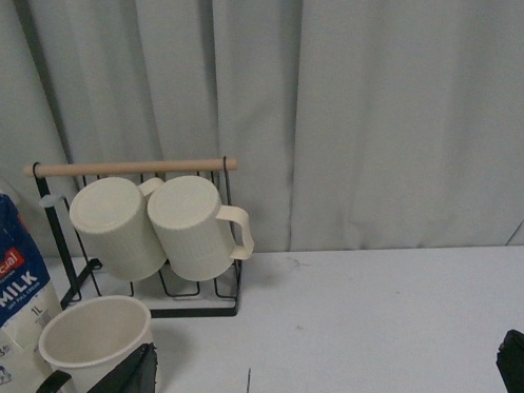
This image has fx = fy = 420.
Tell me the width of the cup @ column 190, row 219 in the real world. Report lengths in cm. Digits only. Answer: 8.9
